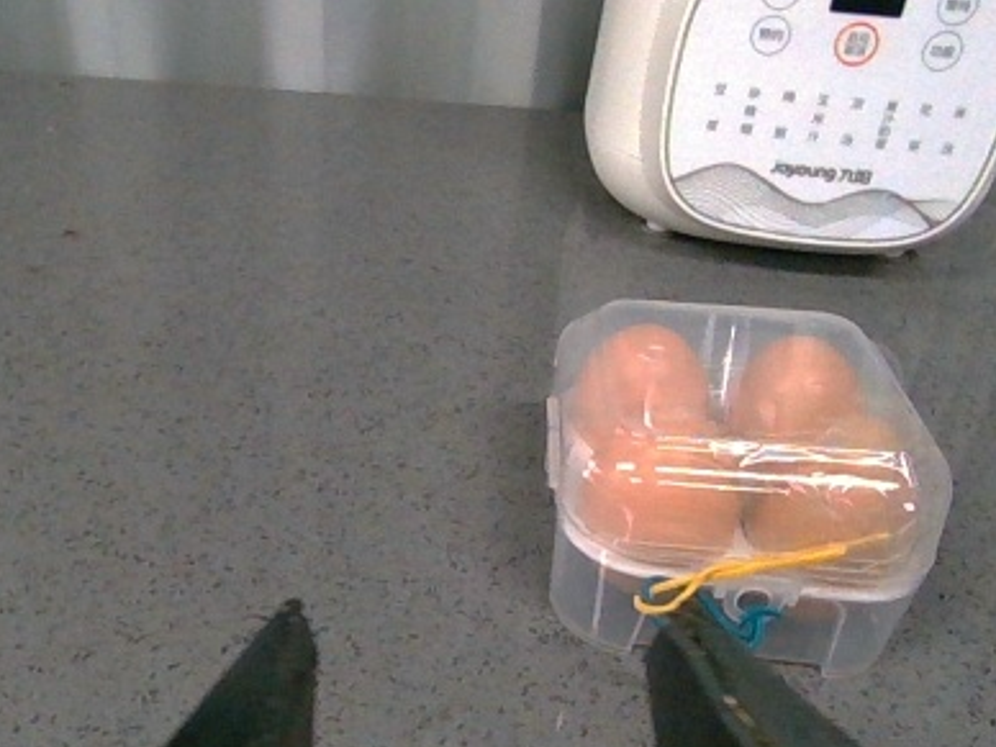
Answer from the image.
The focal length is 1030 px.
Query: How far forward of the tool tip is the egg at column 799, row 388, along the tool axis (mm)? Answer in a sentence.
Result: Counting only the direction the gripper points, the egg at column 799, row 388 is ahead of the jaw tips by 188 millimeters.
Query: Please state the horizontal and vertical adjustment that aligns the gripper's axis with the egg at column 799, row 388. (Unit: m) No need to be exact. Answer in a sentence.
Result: To center the egg at column 799, row 388 on the tool axis, the gripper moves 0.11 meters right and 0.07 meters down.
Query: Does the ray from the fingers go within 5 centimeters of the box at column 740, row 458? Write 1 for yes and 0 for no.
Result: 0
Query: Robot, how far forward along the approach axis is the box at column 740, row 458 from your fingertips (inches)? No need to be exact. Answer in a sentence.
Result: The forward distance from the fingertips along the gripper's pointing direction to the box at column 740, row 458 is 6 inches.
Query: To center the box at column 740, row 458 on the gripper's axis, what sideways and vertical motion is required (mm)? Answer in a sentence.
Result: The in-plane displacement from the gripper axis to the box at column 740, row 458 amounts to 86 millimeters right and 74 millimeters down.
